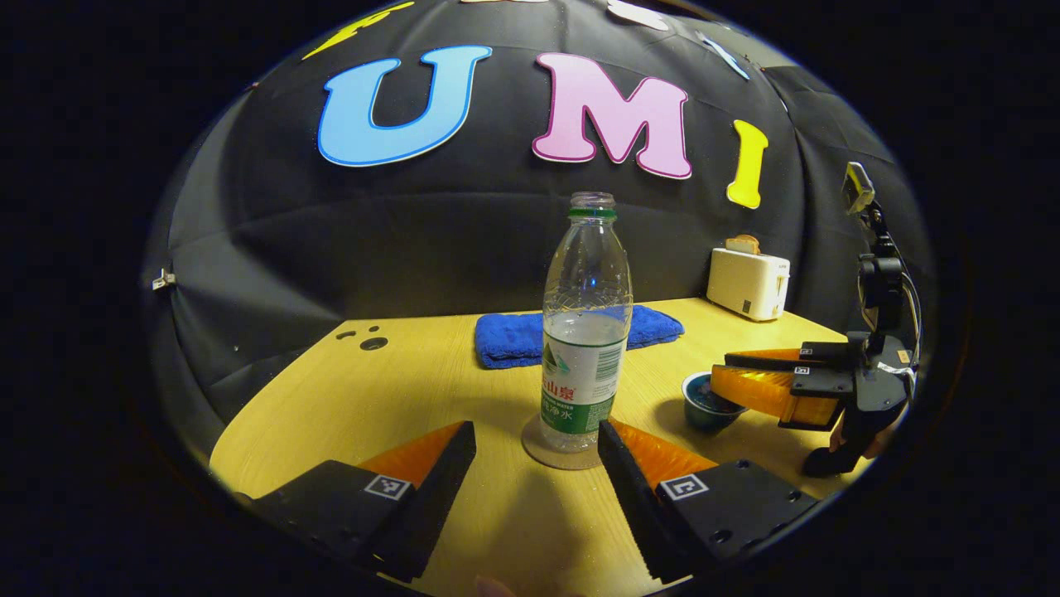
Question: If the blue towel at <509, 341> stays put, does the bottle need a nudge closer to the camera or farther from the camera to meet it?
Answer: Farther.

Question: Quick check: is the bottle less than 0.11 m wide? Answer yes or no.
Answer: Yes.

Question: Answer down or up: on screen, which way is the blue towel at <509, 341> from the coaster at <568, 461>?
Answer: Up.

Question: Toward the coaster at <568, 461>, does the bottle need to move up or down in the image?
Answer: Down.

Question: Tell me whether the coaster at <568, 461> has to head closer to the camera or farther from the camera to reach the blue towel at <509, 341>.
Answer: Farther.

